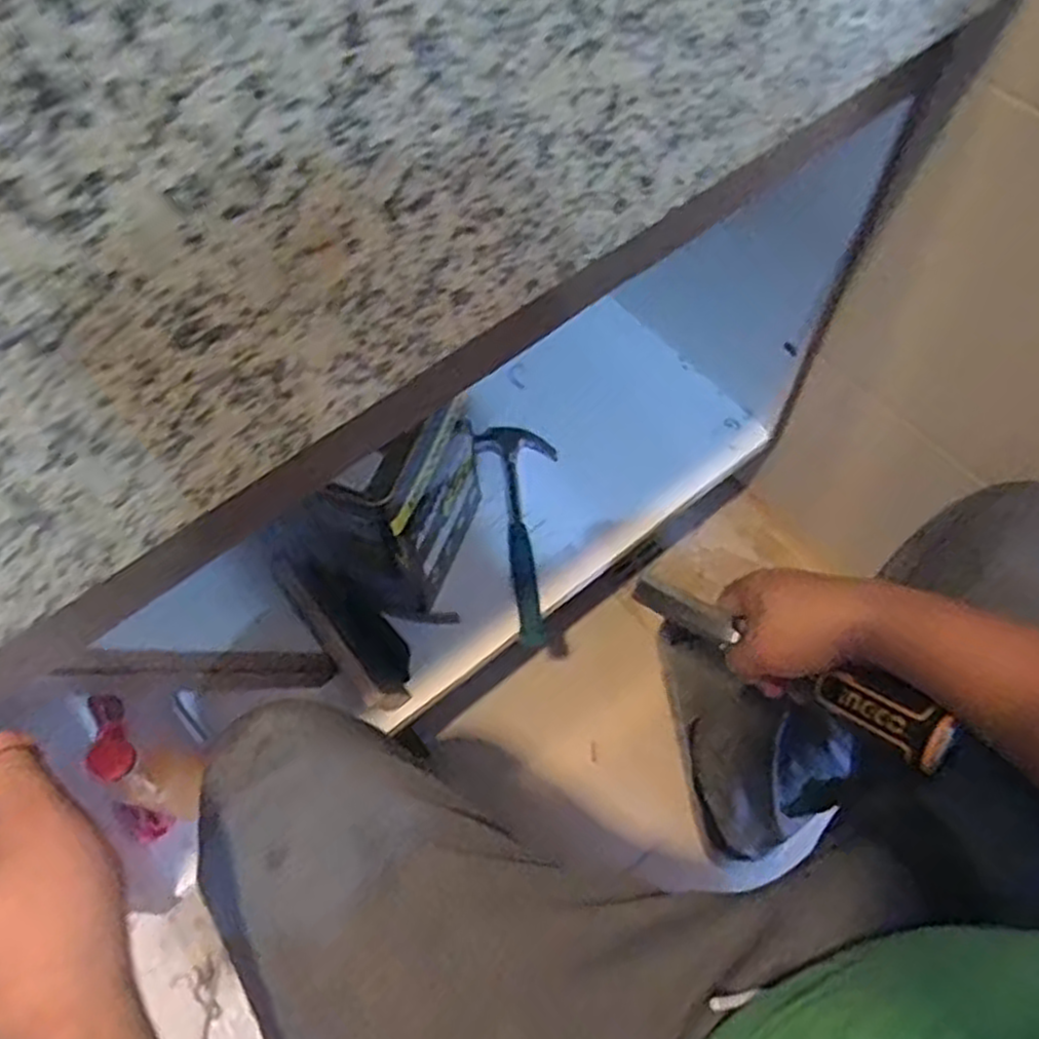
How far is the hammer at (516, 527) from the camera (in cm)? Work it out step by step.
Opposite edges: (493, 426), (545, 644)
True size across the line of sight ≈ 24.0 cm
Size in pixels = √((545 - 493)² + (644 - 426)²) = 224 px
Focal length ≈ 810 px
Depth = focal length · true size / size in pixels = 810 · 24.0 / 224 = 86.8 cm
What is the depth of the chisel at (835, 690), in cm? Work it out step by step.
Opposite edges: (640, 579), (946, 756)
True size across the line of sight ≈ 24.2 cm
Size in pixels = √((946 - 640)² + (756 - 579)²) = 354 px
Depth = focal length · true size / size in pixels = 810 · 24.2 / 354 = 55.4 cm
